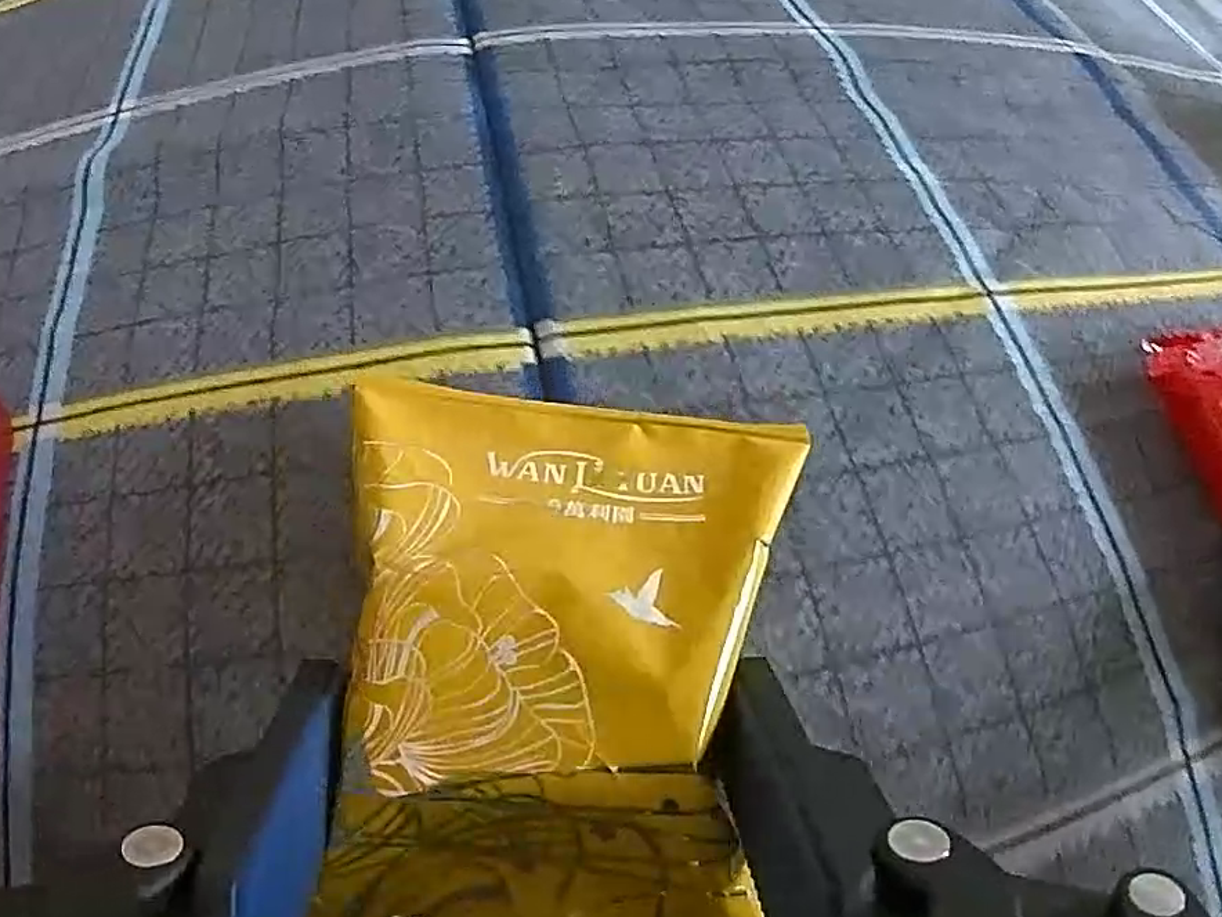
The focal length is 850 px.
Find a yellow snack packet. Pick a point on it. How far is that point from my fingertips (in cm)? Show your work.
Where the fingertips would meet: pixel (535, 684), depth ≈ 13.1 cm
Yellow snack packet: pixel (567, 567), depth ≈ 11.1 cm
Ahead = object depth - fingertip depth = 11.1 - 13.1 = -2.0 cm
Right of the fingertips ≈ 0.4 cm
Down from the fingertips ≈ -2.1 cm
Straight-line distance = sqrt(ahead^2 + right^2 + down^2) = sqrt((-2.0)^2 + 0.4^2 + (-2.1)^2) = 2.9 cm
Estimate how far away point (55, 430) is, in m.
0.152
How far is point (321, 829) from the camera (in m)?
0.094
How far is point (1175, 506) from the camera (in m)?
0.143
